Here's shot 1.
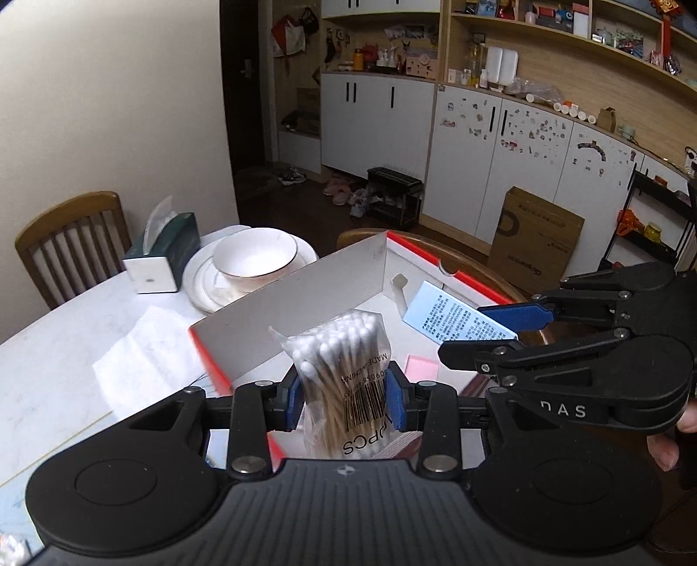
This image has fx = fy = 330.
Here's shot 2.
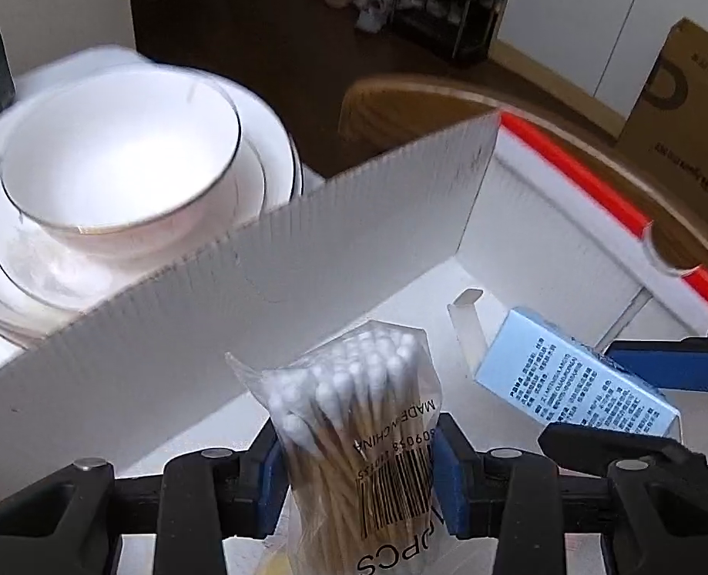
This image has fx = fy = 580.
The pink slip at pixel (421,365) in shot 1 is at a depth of 38.8 cm.
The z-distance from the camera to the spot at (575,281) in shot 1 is 17.1 cm.
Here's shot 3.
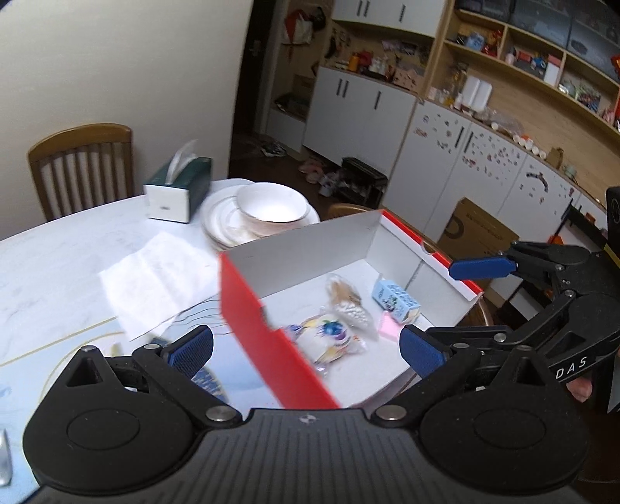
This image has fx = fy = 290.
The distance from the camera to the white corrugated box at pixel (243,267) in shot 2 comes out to 20.6 cm.
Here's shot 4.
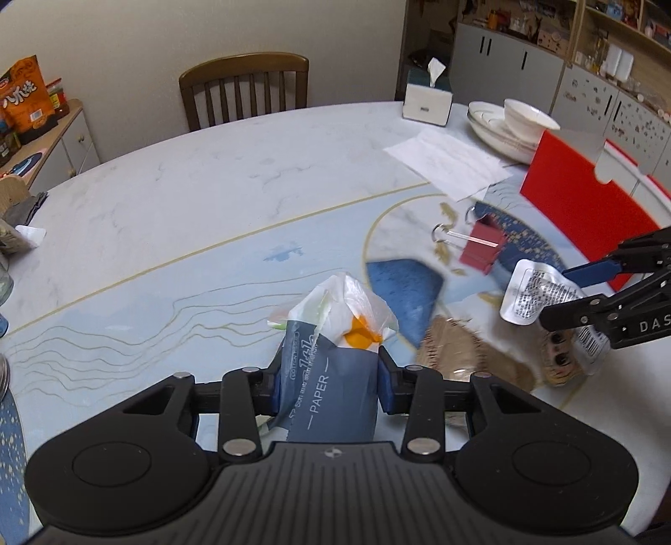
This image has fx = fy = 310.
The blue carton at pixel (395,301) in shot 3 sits 40.5 cm from the camera.
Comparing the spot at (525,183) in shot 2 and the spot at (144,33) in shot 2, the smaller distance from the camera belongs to the spot at (525,183) in shot 2.
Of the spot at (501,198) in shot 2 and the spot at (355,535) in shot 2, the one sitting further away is the spot at (501,198) in shot 2.
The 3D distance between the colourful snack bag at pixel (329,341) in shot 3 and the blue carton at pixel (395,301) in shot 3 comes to 13.8 cm.
